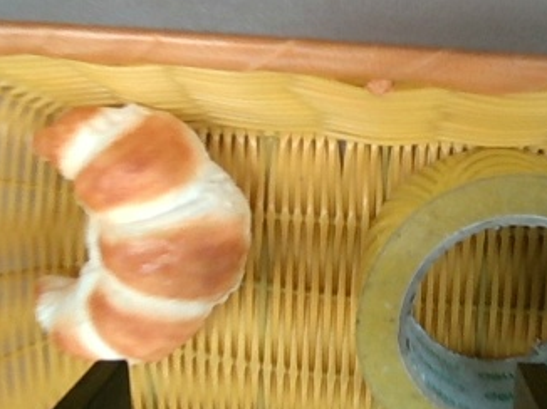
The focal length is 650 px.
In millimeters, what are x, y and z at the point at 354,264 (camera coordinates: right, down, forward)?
(34, 25, 272)

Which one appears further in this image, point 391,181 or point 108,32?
point 391,181

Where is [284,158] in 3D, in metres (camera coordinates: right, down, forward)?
(0.005, -0.019, 0.265)

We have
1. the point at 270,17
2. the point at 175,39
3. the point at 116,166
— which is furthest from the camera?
the point at 270,17

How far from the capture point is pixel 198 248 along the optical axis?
0.229 meters

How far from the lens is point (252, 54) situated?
0.197 m

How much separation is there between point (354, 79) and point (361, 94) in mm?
10

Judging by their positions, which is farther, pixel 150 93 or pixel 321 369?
pixel 321 369

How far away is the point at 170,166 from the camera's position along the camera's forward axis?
23.0 centimetres

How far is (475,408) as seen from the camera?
9.35 inches

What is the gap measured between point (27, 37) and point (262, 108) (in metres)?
0.079

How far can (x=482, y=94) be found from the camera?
19.8 centimetres

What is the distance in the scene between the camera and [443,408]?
0.755 feet

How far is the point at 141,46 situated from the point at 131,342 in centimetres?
10.8

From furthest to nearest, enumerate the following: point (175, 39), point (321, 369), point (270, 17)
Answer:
point (321, 369)
point (270, 17)
point (175, 39)

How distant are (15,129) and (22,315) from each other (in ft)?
0.252

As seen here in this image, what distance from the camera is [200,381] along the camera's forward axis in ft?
0.960

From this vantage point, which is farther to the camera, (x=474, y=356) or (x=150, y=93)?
(x=474, y=356)

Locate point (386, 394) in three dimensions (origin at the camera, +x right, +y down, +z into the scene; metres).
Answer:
(0.040, 0.066, 0.229)

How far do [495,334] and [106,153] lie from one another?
0.173 metres

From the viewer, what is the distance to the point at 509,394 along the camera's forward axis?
9.74 inches

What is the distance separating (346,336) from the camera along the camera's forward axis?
0.281m

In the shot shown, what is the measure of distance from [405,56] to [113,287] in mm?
129
